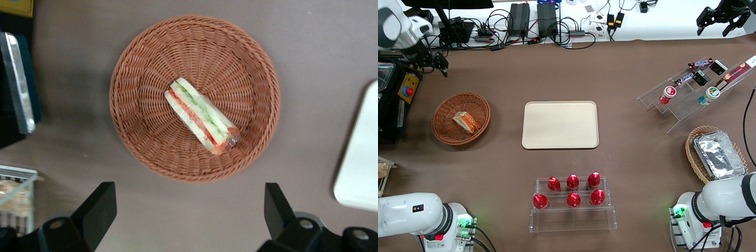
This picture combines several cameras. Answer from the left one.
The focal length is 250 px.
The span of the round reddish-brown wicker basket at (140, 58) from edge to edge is 291 mm.
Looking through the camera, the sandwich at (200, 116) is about 397 mm away.
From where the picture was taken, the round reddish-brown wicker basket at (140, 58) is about 444 mm away.
